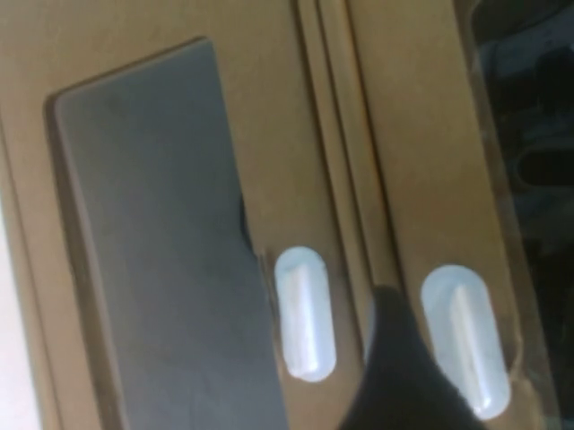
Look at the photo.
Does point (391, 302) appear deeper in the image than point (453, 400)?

yes

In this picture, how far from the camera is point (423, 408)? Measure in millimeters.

Point (423, 408) sits 69 millimetres from the camera.

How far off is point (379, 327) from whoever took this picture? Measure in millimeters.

The range from the camera to point (379, 327) is 94 millimetres.

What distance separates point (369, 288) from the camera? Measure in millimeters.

From where the picture was taken, point (369, 288) is about 123 millimetres away.

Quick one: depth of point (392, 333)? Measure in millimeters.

The camera sees point (392, 333) at a depth of 91 millimetres.

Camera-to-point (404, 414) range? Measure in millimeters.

The photo places point (404, 414) at a depth of 67 millimetres.

